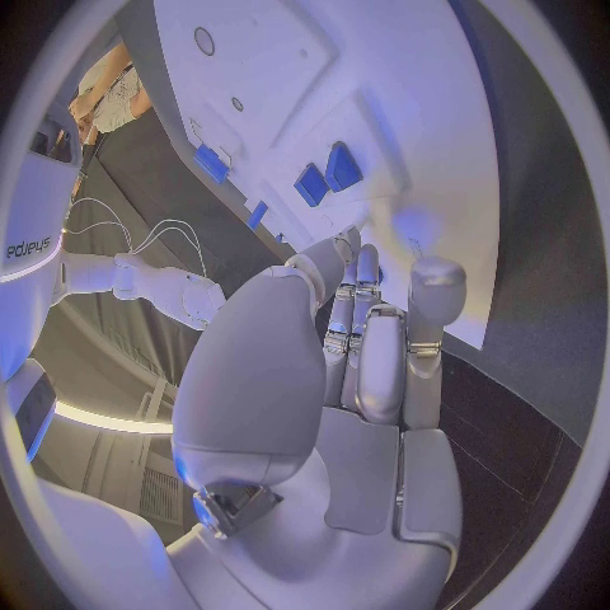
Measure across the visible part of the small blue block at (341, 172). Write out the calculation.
Actual size ≈ 1.9 cm
Edge pixels: (331, 152), (348, 186)
Size in pixels = √((348 - 331)² + (186 - 152)²) = 38 px
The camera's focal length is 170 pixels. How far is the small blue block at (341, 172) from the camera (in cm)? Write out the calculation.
Depth = focal length × actual size / size in pixels = 170 × 1.9 / 38 = 8.5 cm
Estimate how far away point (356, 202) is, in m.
0.129
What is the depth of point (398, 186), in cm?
8.0
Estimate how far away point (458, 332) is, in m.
0.150
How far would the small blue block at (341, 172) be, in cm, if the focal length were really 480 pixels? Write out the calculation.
Depth = focal length × actual size / size in pixels = 480 × 1.9 / 38 = 24.0 cm
